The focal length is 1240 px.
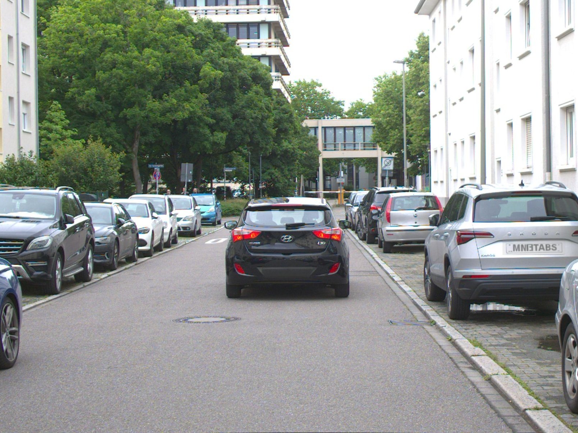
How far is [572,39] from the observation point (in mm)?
28888

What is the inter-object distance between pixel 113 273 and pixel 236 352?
13.3 meters

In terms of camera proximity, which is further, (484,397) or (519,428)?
(484,397)

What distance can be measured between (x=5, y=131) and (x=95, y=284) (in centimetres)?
3363

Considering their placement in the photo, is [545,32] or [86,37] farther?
[86,37]

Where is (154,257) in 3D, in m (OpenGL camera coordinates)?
(-3.32, -1.01, -30.57)

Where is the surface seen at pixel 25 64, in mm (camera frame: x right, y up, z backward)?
(-11978, 6852, -56387)

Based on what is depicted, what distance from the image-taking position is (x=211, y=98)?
76.9 m

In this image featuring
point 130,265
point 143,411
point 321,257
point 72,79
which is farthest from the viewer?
point 72,79

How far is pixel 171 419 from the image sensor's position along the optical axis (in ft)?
27.6

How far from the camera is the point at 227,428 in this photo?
808cm

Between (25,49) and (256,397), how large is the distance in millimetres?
49528

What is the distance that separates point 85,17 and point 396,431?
69.6 meters

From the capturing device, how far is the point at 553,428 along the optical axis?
8.08 meters

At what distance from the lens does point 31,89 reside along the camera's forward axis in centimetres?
5765

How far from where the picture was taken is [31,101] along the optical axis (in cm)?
5791

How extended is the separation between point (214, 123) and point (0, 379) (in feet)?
228

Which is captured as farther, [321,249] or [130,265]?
[130,265]

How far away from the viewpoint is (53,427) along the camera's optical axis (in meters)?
8.17

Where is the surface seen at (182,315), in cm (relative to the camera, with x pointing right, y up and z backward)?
(-134, -123, -1550)

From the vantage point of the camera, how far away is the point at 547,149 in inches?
1229

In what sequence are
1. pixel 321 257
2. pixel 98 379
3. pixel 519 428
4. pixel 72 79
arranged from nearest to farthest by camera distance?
pixel 519 428, pixel 98 379, pixel 321 257, pixel 72 79

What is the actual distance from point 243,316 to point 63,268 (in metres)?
5.75
